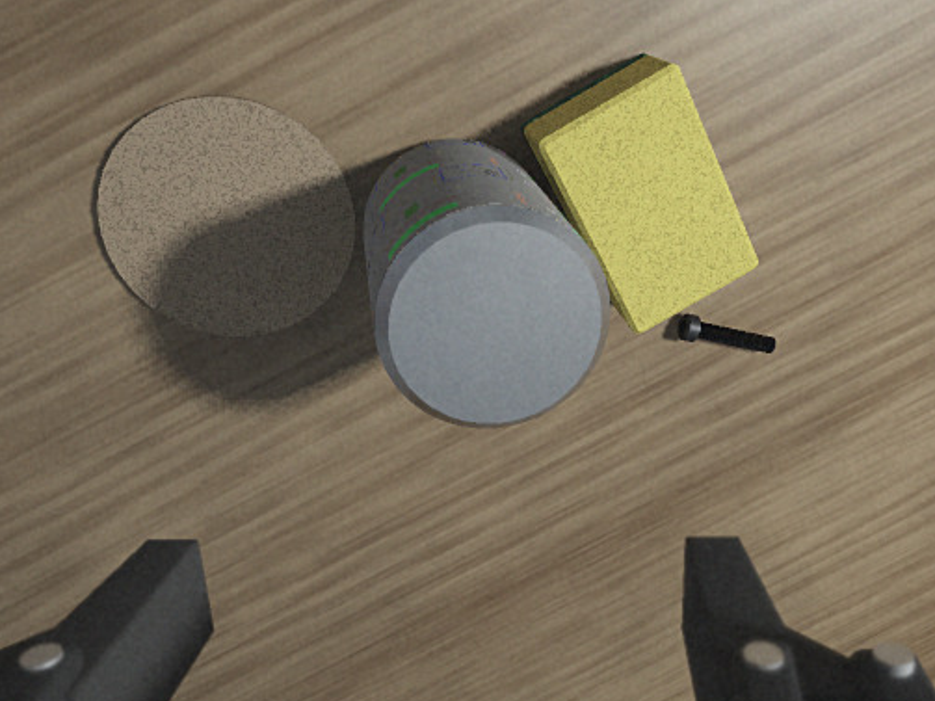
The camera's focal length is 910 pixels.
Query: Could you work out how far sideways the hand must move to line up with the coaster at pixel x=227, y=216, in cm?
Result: 11.2 cm left
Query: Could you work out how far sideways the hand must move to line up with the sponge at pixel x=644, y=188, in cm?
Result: 4.7 cm right
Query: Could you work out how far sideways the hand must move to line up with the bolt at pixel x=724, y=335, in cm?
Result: 8.9 cm right
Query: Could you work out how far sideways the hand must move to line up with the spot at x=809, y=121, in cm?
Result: 12.1 cm right
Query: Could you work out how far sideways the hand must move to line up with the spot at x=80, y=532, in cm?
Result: 19.5 cm left
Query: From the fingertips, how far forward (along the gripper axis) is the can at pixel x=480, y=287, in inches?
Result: 5.5 in
